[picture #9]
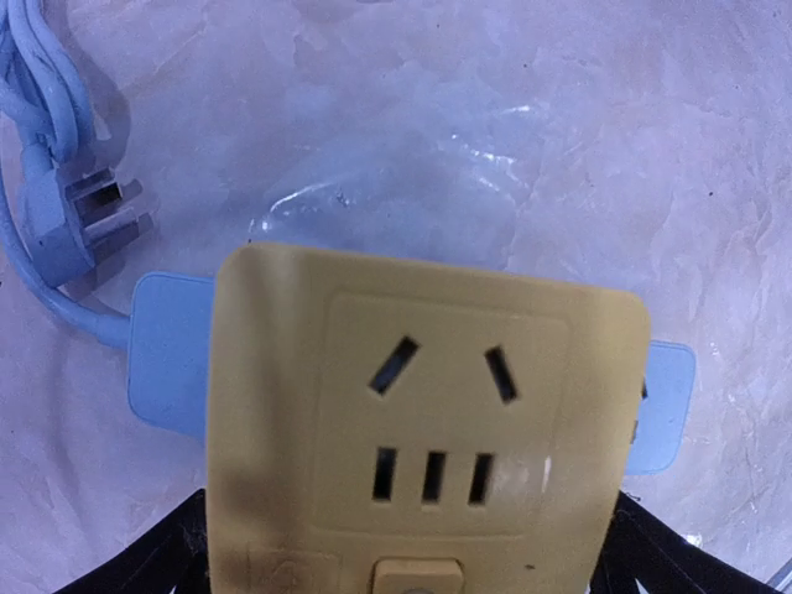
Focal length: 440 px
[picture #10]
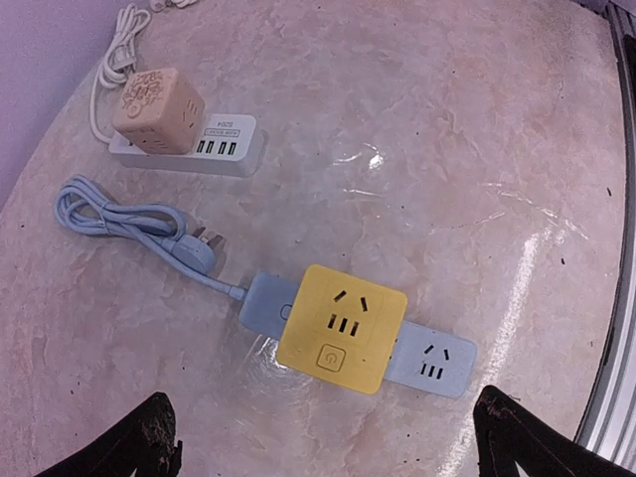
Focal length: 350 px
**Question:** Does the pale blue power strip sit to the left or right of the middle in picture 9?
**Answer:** Left.

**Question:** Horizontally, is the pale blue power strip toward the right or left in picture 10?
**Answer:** Right.

